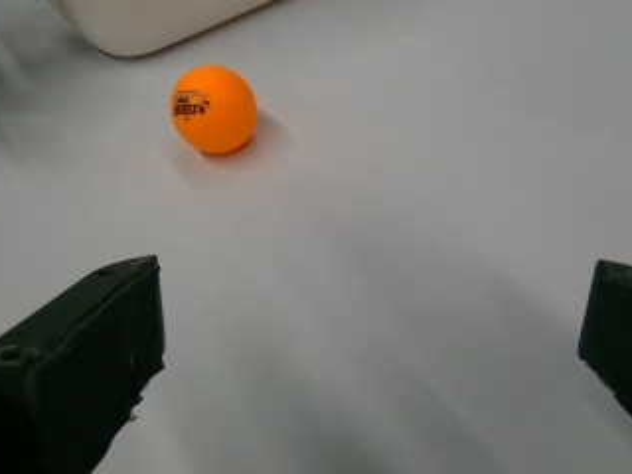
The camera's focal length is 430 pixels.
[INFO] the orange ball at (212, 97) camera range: 18.7 centimetres
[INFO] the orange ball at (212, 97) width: 3.7 centimetres
